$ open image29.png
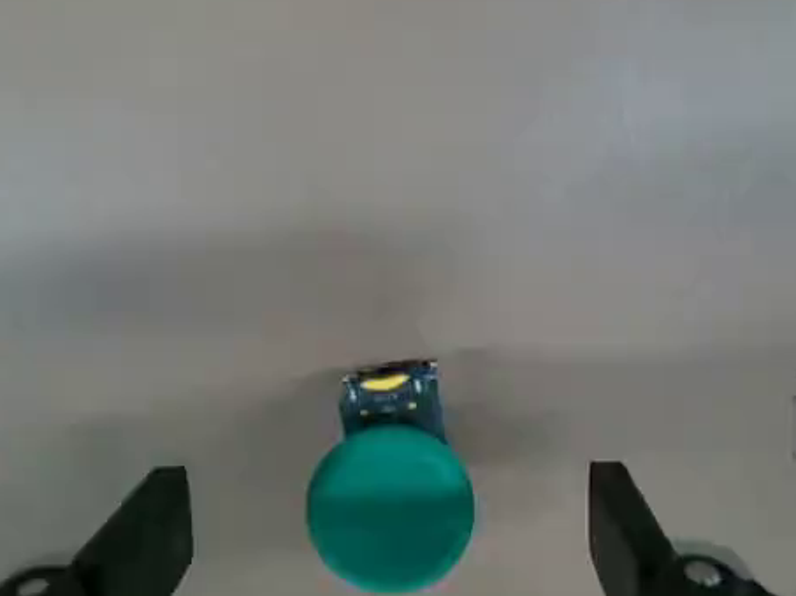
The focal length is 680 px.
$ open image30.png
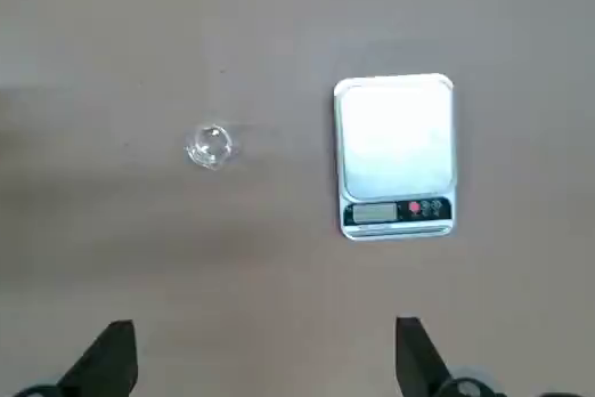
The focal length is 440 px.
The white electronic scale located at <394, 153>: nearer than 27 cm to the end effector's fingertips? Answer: no
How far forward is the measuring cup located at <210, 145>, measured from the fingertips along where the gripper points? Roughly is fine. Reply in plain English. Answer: Along the gripper's pointing direction, the measuring cup located at <210, 145> lies ahead of the fingertips by 42 cm.
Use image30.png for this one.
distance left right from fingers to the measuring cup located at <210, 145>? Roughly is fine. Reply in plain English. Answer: The side offset from the fingertips to the measuring cup located at <210, 145> works out to 10 cm to the left.
